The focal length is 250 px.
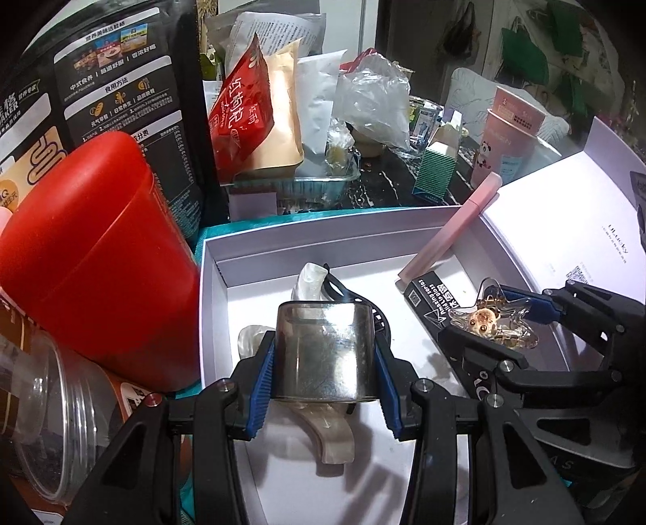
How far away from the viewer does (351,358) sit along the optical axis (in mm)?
95

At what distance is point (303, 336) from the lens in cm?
10.0

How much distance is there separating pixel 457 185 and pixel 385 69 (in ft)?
0.679

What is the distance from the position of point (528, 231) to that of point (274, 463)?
0.254 m

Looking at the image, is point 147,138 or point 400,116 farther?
point 400,116

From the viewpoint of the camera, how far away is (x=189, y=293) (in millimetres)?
124

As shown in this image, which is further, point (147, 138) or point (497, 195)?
point (497, 195)

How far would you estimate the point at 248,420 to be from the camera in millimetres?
65

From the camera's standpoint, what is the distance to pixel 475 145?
1.544ft

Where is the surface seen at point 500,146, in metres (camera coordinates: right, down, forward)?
(0.250, -0.177, 0.244)

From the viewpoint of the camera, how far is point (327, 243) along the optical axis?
18.1 centimetres

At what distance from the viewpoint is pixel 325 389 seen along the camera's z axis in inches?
3.53

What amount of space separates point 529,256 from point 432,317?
0.317ft

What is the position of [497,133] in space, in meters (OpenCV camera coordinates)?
(0.244, -0.193, 0.238)

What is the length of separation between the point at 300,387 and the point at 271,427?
0.072 meters

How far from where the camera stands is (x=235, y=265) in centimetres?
17.4

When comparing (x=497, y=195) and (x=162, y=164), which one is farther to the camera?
(x=497, y=195)

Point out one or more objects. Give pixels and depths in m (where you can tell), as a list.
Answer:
- smoky clear cap (325, 351)
- white box (323, 226): 0.169 m
